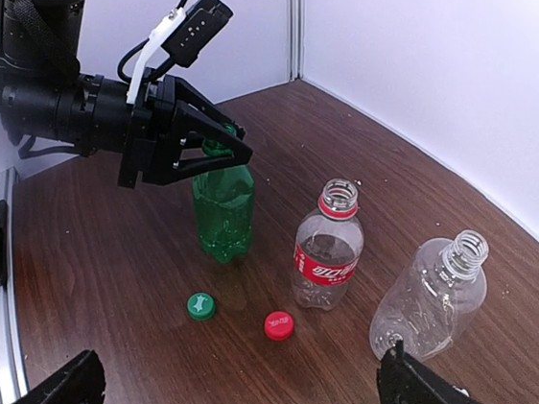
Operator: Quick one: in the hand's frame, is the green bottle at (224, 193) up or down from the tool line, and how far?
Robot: down by 24 millimetres
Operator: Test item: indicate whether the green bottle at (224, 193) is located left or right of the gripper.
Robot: left
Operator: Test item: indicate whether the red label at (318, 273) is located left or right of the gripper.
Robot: right
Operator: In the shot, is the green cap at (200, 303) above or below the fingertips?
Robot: above
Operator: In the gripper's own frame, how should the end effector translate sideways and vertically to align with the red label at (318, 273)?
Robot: right by 70 millimetres and down by 83 millimetres
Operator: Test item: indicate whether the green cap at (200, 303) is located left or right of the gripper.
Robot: left
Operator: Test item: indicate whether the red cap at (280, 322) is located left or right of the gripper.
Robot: right
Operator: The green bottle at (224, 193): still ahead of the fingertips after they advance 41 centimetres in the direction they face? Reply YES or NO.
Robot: NO
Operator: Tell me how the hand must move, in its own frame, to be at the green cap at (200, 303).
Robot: left by 41 millimetres, down by 150 millimetres and forward by 202 millimetres
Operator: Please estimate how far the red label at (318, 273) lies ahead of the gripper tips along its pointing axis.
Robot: 165 millimetres
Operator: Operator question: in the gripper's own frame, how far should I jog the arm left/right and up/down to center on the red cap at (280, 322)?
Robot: right by 43 millimetres and down by 154 millimetres
